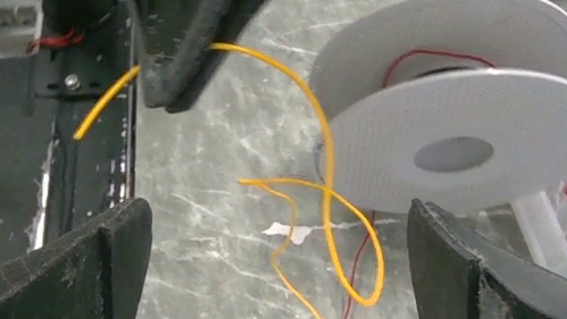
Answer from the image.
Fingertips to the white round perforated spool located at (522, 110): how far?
24.5cm

